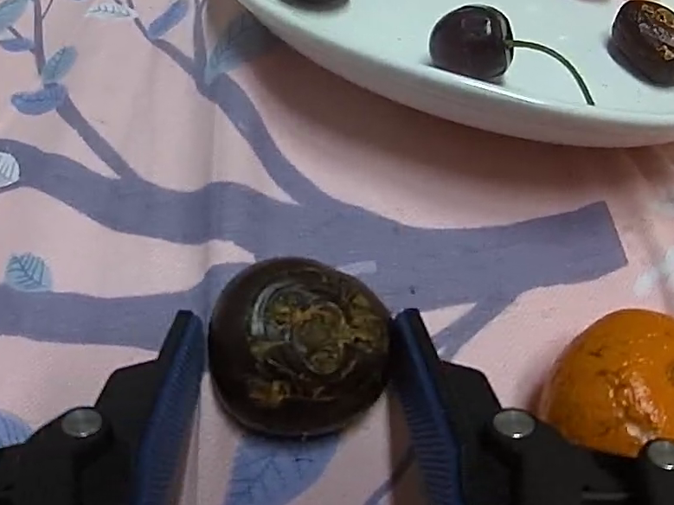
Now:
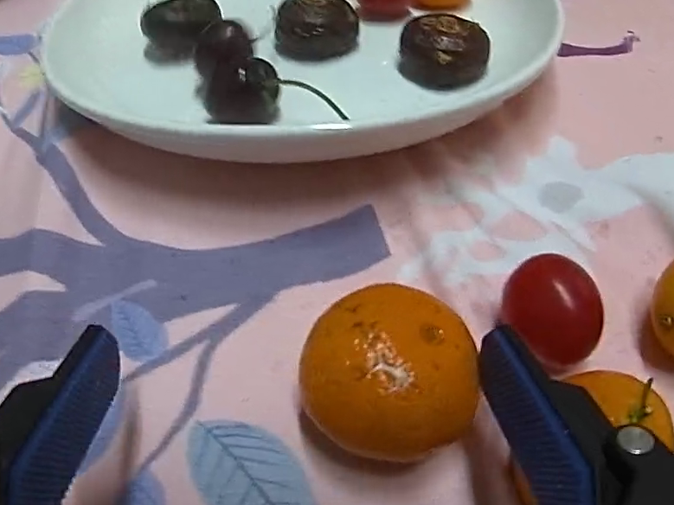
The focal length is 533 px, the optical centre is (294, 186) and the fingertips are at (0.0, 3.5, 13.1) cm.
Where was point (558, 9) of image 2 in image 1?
out of view
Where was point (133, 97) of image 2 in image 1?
[336, 25]
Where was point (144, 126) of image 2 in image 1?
[369, 62]
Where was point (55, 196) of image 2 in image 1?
[234, 137]
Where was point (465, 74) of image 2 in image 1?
out of view
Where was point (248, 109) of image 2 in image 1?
[485, 67]
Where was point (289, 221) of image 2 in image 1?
[523, 207]
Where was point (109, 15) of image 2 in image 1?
out of view
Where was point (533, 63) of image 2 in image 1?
out of view
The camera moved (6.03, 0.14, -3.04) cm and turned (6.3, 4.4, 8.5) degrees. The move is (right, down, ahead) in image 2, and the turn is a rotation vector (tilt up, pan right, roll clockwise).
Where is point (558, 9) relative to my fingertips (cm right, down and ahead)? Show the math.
In image 1: out of view, so can't triangulate
Depth by eye ≈ 21.0 cm
Right of the camera ≈ 11.9 cm
Down from the camera ≈ -8.0 cm
Offset = (right, down, depth) − fingertips = (11.9, -8.0, 21.0) − (0.0, 3.5, 13.1) = (11.9, -11.5, 7.9) cm
Is that point where the fingertips would close? no
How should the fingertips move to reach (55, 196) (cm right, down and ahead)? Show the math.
In image 1: (234, 137)
Lens distortion: too large to triangulate
Depth by eye ≈ 19.9 cm
Right of the camera ≈ -9.6 cm
Down from the camera ≈ 0.4 cm
Offset = (right, down, depth) − fingertips = (-9.6, 0.4, 19.9) − (0.0, 3.5, 13.1) = (-9.6, -3.1, 6.8) cm
Is that point where the fingertips would close? no
